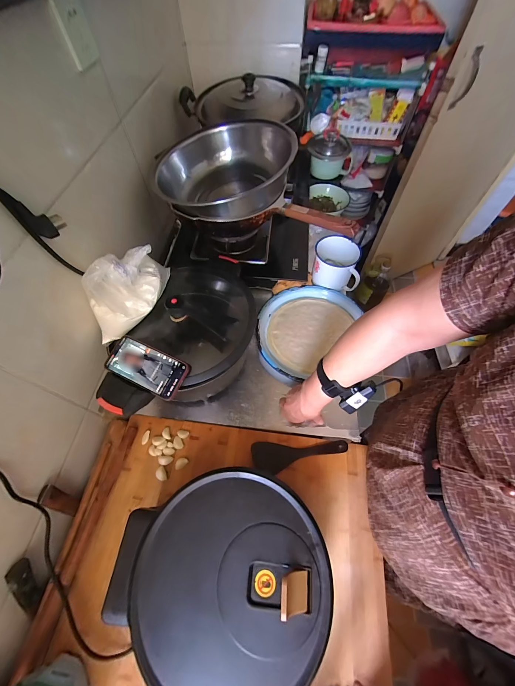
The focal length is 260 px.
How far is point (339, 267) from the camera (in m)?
0.723
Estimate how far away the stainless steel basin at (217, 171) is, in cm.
66.7
